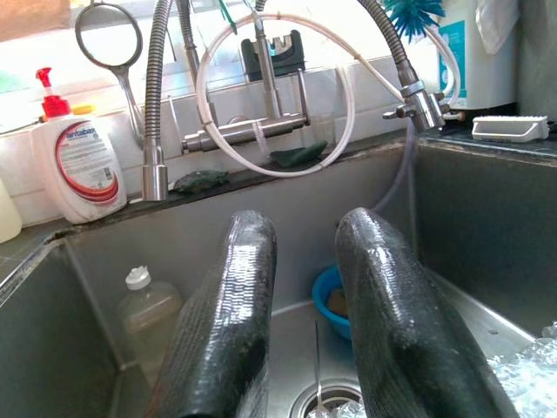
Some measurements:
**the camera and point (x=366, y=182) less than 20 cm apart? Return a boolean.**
false

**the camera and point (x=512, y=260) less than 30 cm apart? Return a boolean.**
false

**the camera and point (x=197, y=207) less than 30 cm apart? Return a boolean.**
false

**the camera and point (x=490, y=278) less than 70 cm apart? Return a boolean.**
true

